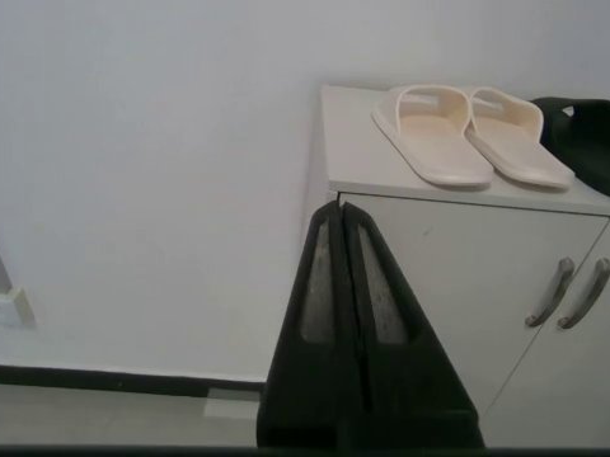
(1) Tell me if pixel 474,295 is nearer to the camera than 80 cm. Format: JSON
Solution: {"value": true}
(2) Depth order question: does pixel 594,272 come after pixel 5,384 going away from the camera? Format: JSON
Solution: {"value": false}
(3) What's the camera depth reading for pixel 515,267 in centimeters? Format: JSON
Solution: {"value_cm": 43.3}
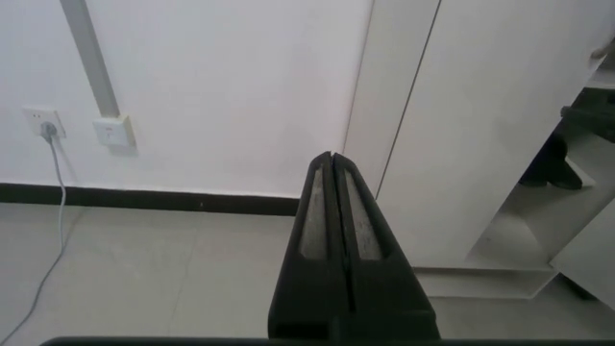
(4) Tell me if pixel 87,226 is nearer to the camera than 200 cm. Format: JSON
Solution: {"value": true}
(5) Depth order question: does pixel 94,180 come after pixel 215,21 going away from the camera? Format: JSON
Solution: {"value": true}
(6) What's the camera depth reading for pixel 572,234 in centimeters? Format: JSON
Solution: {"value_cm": 73.5}
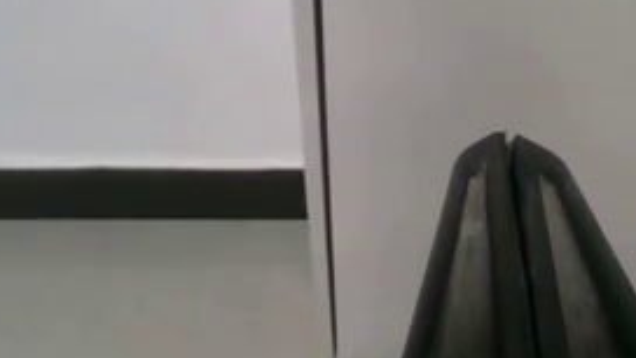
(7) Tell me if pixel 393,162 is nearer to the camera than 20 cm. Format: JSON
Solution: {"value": false}
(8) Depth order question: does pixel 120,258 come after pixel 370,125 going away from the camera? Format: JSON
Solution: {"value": true}
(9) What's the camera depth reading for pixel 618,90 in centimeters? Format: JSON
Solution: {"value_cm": 38.3}
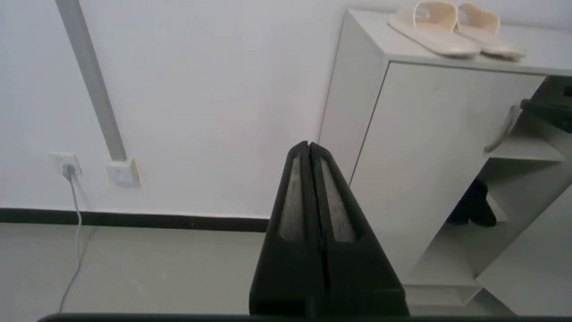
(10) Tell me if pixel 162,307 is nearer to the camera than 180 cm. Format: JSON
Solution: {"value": true}
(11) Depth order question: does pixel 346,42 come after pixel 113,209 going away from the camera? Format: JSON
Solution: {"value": false}
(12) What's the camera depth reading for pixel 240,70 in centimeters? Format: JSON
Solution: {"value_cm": 72.7}
